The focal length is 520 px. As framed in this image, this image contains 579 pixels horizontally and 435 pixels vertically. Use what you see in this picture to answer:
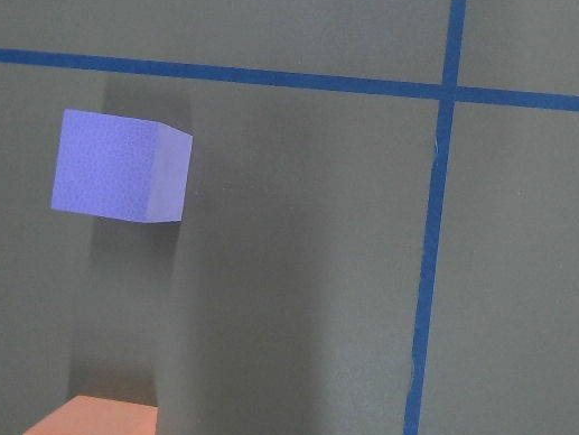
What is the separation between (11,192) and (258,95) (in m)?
0.194

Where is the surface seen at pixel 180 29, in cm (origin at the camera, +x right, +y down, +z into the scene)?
(-7.7, -13.3, 36.6)

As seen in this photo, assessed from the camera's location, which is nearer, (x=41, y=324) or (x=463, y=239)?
(x=463, y=239)

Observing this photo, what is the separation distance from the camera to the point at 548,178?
0.337m

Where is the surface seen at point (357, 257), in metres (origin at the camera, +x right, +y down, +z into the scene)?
(0.047, 0.027, 0.355)

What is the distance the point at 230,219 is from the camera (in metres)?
0.366

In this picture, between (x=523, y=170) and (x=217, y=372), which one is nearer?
(x=523, y=170)

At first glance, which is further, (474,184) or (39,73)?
(39,73)

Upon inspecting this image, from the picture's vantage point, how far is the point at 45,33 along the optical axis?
14.92 inches

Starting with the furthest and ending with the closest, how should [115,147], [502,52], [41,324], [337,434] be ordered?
[41,324] → [337,434] → [502,52] → [115,147]

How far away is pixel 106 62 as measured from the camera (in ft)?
1.225

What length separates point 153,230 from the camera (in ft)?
1.224

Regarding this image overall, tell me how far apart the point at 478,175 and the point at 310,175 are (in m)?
0.114

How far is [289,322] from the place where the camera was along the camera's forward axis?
0.363 metres

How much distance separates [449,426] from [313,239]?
0.518ft

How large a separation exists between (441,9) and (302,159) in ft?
0.453

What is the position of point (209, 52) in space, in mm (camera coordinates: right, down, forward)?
(-56, -116, 364)

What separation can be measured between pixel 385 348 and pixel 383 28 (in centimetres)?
21.9

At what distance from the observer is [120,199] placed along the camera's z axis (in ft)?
1.021

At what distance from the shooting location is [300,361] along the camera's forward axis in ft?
1.190

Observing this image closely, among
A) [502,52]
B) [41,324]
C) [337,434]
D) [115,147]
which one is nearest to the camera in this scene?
[115,147]

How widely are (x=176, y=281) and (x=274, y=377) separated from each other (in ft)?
0.317

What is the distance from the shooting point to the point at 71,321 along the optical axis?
1.257ft
